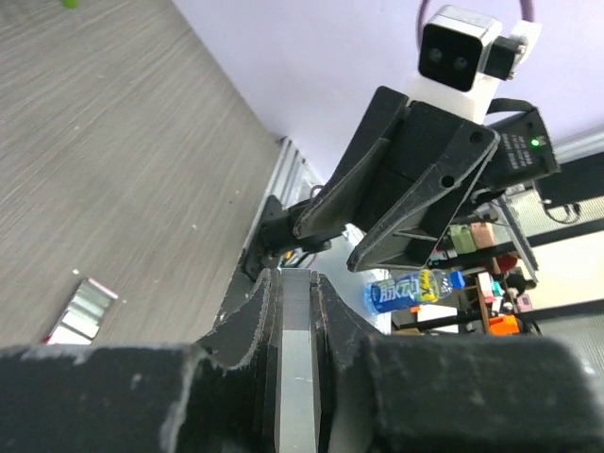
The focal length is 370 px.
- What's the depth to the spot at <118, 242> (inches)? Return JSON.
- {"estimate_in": 17.1}
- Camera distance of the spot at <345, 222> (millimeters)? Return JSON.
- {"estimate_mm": 272}
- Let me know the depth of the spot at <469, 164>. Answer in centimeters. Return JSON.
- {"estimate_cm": 22.1}
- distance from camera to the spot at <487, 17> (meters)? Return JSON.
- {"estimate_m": 0.223}
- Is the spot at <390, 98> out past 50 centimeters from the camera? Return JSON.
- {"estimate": false}
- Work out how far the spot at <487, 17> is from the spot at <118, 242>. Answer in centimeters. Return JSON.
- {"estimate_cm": 41.6}
